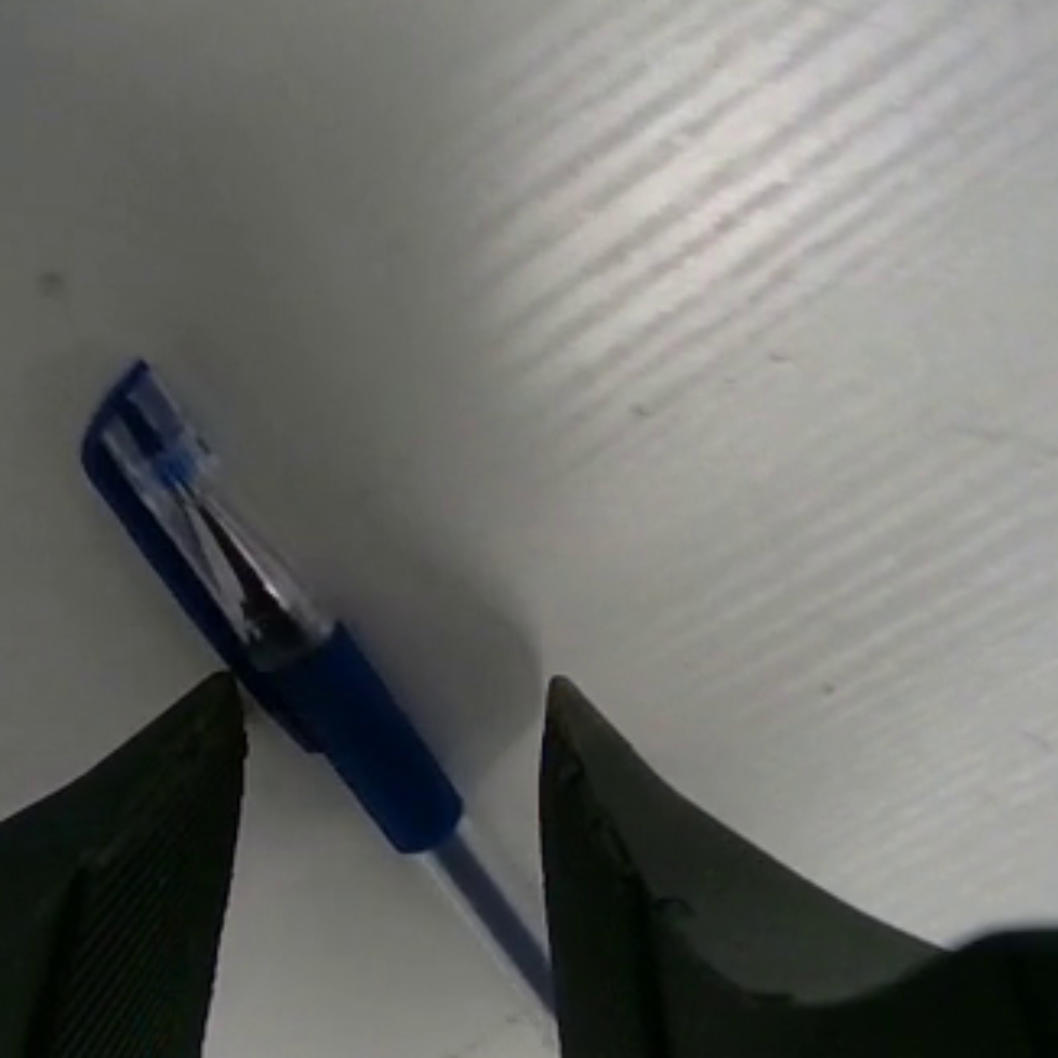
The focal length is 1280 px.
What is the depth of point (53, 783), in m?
0.154
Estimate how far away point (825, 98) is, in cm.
12.7
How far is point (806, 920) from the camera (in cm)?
8.2
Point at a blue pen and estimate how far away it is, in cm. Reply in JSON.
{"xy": [296, 657], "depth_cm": 14.5}
